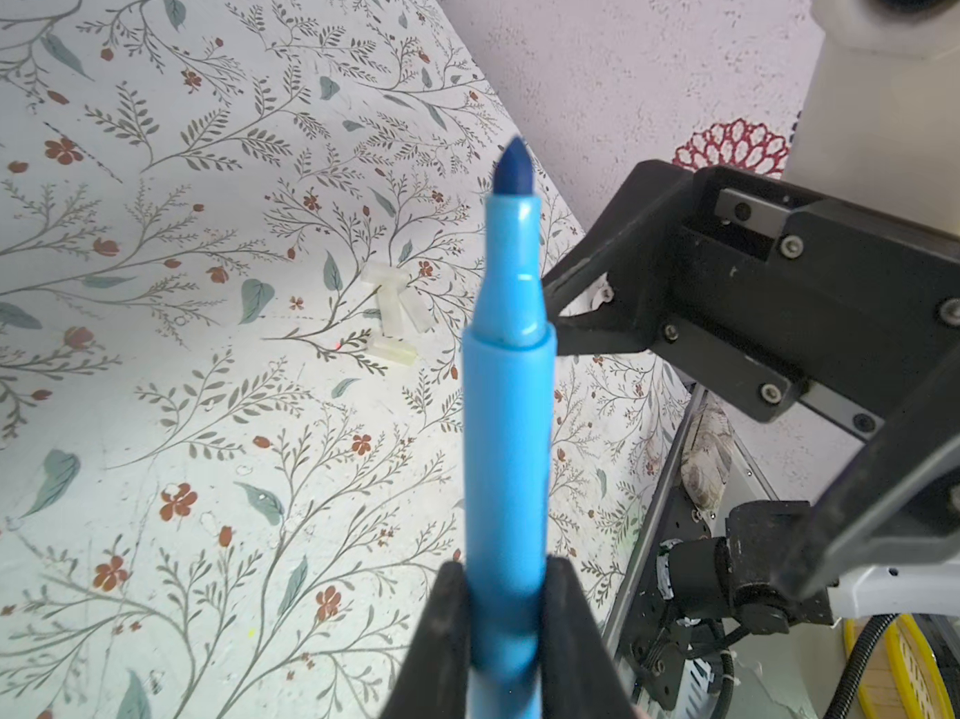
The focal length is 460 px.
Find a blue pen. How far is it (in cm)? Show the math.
Pixel: (509, 349)
Opposite edges: (464, 437), (550, 439)
Size in pixels = √((550 − 464)² + (439 − 437)²) = 86 px
Physical size ≈ 1.3 cm
Depth = focal length × physical size ÷ size in pixels = 460 × 1.3 ÷ 86 = 7.0 cm
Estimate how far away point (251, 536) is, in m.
0.242
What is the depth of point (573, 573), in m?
0.083
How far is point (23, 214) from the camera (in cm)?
23.2
